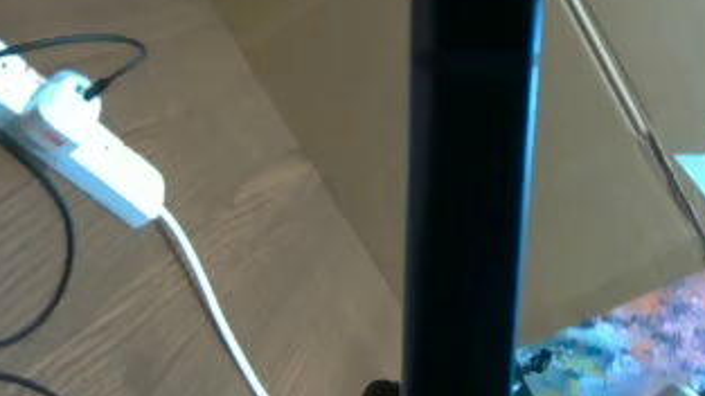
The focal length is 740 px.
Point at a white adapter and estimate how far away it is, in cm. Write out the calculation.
Position in the image: (32, 106)
Edges: (44, 161), (88, 99)
Size in pixels = sqrt((88 - 44)**2 + (161 - 99)**2) = 76 px
Actual size ~ 6.4 cm
Depth = focal length * actual size / size in pixels = 740 * 6.4 / 76 = 62.3 cm
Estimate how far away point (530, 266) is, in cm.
107.9
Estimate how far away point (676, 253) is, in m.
1.039
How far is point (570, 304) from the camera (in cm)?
108.6
